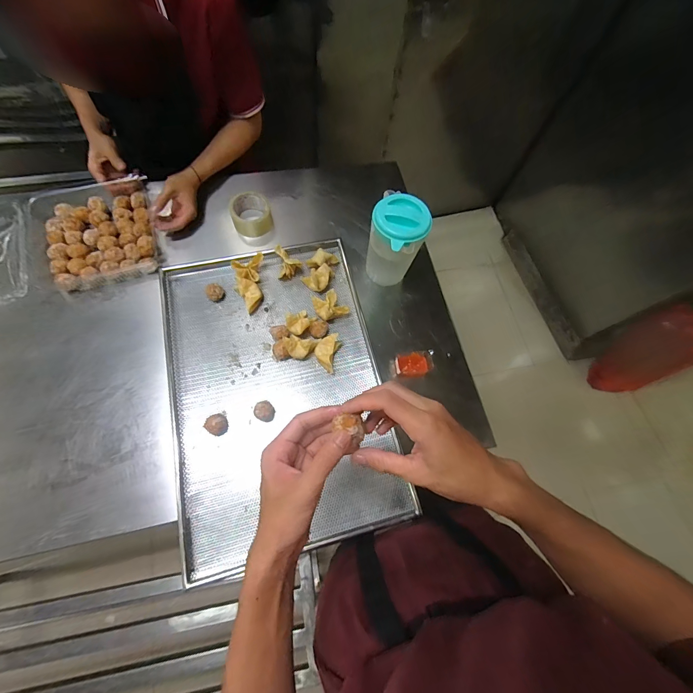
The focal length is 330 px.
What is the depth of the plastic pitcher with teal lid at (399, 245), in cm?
72.6
